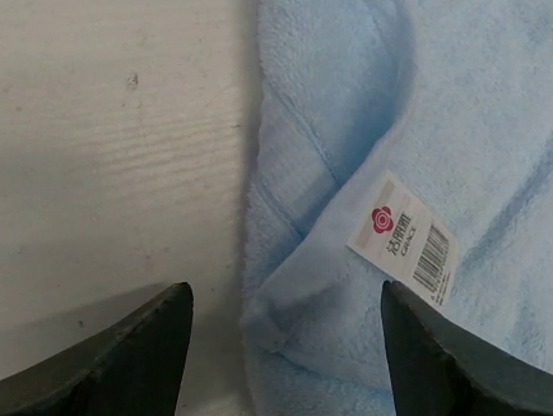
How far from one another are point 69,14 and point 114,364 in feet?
0.333

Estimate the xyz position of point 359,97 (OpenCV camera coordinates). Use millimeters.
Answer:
(30, -40, 179)

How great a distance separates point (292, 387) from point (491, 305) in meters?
0.100

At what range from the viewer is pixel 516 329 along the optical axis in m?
0.214

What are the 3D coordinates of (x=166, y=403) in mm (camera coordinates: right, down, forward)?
(-26, 47, 121)

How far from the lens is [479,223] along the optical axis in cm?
20.4

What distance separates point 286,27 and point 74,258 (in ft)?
0.325

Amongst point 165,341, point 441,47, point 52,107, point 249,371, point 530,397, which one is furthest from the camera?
point 441,47

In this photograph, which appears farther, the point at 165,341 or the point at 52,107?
the point at 52,107

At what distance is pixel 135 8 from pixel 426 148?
0.115m

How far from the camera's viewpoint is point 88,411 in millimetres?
79

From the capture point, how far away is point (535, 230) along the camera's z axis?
0.218m

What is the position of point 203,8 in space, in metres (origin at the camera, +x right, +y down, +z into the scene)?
(-0.023, -0.062, 0.157)

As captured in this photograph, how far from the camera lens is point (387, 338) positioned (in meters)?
0.135

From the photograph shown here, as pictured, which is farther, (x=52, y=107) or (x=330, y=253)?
(x=330, y=253)

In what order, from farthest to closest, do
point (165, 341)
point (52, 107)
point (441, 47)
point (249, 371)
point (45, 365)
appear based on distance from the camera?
point (441, 47) → point (249, 371) → point (52, 107) → point (165, 341) → point (45, 365)

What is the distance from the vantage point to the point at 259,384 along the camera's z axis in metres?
0.161

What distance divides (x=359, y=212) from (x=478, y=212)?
63 mm

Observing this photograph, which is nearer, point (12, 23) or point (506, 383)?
point (506, 383)

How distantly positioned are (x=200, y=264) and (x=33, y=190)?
5.1 cm

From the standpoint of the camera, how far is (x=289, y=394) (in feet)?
0.534

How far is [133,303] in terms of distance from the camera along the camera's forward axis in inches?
5.94

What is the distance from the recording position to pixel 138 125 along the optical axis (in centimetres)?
15.0
